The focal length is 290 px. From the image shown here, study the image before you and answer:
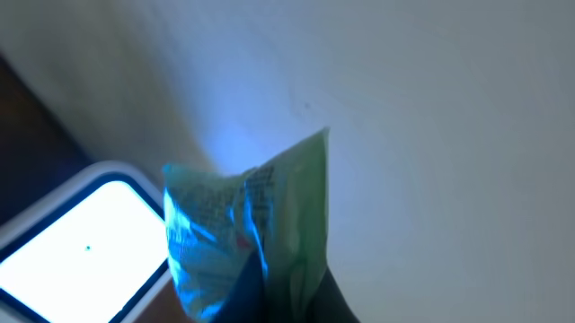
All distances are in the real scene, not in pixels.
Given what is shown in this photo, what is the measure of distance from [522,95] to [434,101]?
0.129 ft

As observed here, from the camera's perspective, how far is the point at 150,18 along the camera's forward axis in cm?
18.6

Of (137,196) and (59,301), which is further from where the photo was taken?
(137,196)

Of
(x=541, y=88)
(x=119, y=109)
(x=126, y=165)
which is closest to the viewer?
(x=541, y=88)

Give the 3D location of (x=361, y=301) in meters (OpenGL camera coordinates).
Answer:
(0.065, -0.120, -0.247)

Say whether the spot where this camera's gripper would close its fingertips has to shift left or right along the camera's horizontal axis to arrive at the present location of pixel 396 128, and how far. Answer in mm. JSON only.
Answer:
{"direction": "right", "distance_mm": 66}

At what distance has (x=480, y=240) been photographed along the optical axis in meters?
0.18

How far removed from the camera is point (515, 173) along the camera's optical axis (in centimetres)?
16.0

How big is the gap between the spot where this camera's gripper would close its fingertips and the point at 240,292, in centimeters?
3.0

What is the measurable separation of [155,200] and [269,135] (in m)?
0.09

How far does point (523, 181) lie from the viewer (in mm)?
160

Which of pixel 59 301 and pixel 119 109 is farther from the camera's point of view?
pixel 119 109

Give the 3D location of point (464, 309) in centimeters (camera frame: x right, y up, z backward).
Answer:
(13.5, -11.2, -21.7)

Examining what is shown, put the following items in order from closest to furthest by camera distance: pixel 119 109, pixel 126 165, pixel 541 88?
pixel 541 88 < pixel 126 165 < pixel 119 109

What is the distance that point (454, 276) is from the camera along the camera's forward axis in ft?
0.68

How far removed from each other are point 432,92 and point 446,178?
54 mm

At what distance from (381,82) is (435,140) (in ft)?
0.15

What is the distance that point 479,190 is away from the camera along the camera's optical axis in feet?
0.56

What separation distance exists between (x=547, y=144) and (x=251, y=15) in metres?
0.17

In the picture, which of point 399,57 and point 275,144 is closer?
point 399,57

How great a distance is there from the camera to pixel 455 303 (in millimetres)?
218

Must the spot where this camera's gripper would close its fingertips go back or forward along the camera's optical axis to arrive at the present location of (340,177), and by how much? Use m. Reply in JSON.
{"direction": "forward", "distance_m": 0.103}

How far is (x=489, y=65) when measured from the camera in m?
0.14

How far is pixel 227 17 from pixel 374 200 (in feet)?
0.49

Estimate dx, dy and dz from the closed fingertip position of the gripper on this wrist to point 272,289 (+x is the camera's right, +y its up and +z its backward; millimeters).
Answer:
(-3, 3, 24)

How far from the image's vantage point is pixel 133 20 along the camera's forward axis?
0.625ft

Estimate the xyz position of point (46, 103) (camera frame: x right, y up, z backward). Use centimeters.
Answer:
(-20.2, 4.8, -24.5)
